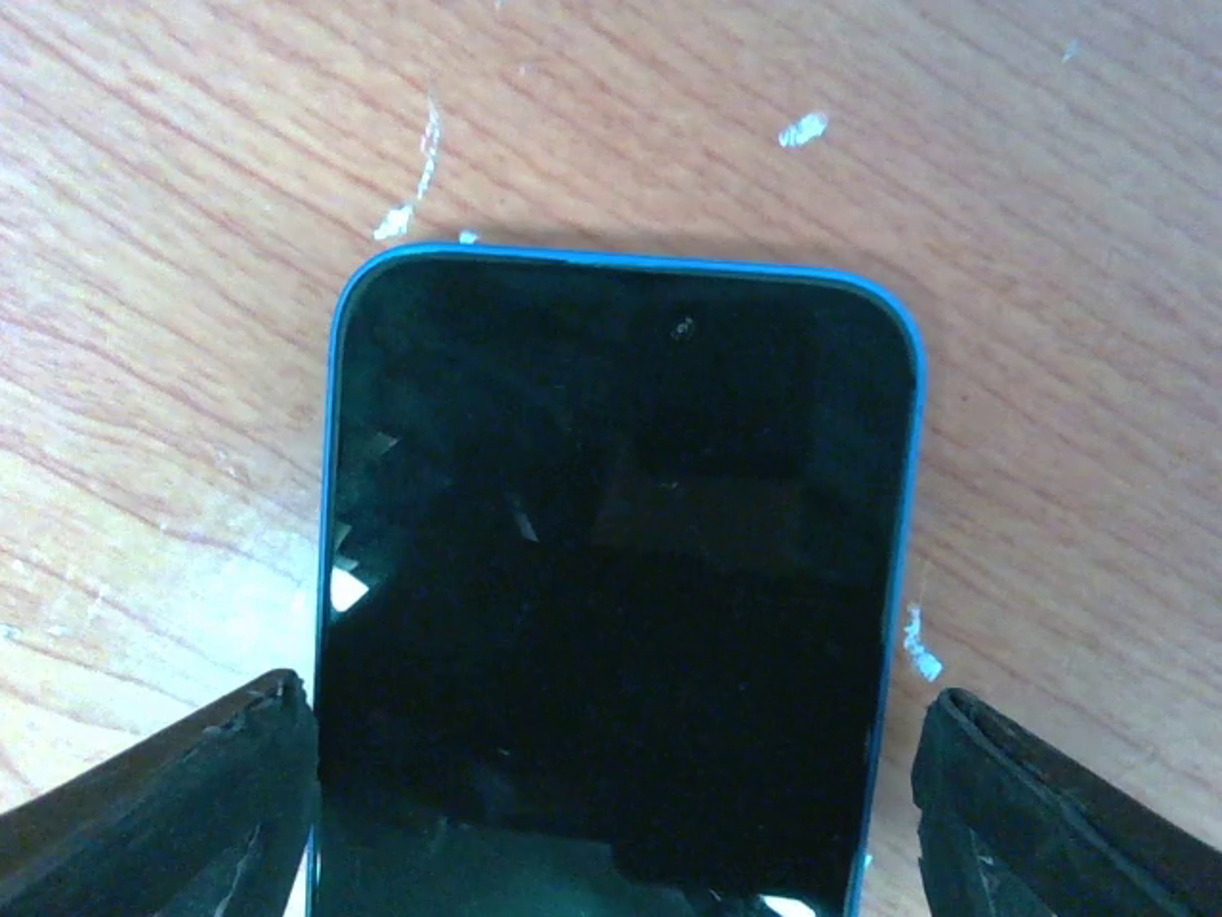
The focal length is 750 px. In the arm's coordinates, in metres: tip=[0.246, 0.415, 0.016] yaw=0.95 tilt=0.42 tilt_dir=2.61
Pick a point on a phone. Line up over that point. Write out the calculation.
Phone: pixel (617, 488)
Spot straight below the gripper: (621, 709)
Gap right in the picture ≈ 0.000 m
Gap up in the picture ≈ 0.028 m
Picture right, in the arm's axes = (cos(yaw), sin(yaw)) = (cos(0.95), sin(0.95)) = (0.582, 0.813)
Picture up, in the arm's axes = (-sin(yaw), cos(yaw)) = (-0.813, 0.582)
Move = gap right × picture right + gap up × picture up = 0.000 × (0.582, 0.813) + 0.028 × (-0.813, 0.582) = (-0.023, 0.016) m
New position = tip + move = (0.246, 0.415) + (-0.023, 0.016) = (0.223, 0.431) m
Distance to move = √((-0.023)² + 0.016²) = 0.028 m
Lined up before the move (within 0.02 m)? 0.028 ≥ 0.02, so no
